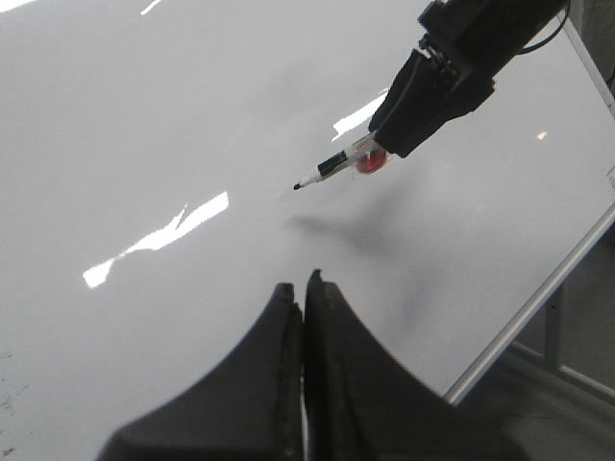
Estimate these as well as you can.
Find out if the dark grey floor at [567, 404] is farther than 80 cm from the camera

yep

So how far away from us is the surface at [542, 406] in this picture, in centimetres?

130

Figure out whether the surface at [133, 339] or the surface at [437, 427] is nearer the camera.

surface at [437, 427]

